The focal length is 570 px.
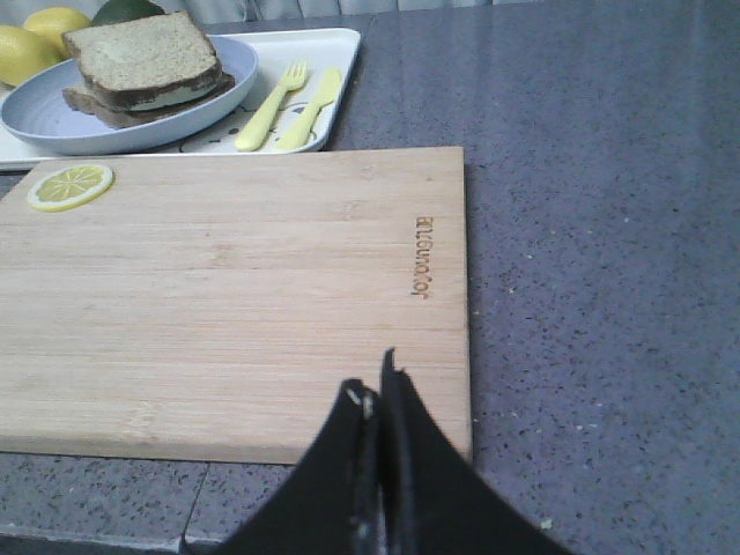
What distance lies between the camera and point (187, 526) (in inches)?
9.12

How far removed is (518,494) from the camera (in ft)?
0.746

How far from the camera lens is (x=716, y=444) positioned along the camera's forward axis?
0.234m

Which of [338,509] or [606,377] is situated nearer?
[338,509]

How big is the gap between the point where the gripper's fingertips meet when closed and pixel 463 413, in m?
0.132

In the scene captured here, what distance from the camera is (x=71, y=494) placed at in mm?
248

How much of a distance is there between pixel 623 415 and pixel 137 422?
0.699ft

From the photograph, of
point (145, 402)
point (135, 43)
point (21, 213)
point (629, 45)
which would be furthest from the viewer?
point (629, 45)

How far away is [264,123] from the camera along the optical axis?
47.6 centimetres

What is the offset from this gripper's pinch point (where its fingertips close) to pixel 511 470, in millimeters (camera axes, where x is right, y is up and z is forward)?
(57, -53, 119)

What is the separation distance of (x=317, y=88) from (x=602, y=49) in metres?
0.274

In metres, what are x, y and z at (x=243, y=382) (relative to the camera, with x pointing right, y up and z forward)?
(-0.057, -0.055, 0.264)

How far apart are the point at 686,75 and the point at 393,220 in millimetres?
318

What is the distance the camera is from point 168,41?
509 millimetres

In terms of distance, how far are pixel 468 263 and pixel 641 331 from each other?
97 mm

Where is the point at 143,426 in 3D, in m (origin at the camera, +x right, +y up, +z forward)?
(-0.098, -0.071, 0.252)

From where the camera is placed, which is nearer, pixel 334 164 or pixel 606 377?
pixel 606 377

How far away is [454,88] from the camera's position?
51.5 cm

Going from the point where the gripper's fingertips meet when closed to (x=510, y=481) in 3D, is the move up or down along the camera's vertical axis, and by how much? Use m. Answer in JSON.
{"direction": "down", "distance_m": 0.056}

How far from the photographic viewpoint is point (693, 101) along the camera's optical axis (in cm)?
45.1

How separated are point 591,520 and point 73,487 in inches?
8.48

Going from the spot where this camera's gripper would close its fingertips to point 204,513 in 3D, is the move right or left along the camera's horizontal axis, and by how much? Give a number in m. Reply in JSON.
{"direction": "left", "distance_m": 0.069}

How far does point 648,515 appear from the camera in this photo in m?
0.216

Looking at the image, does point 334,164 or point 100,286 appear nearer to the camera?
point 100,286

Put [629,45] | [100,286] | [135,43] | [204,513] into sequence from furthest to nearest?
[629,45], [135,43], [100,286], [204,513]

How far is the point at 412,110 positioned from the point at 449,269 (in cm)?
23.0

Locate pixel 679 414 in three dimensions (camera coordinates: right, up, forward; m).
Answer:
(0.134, -0.065, 0.246)
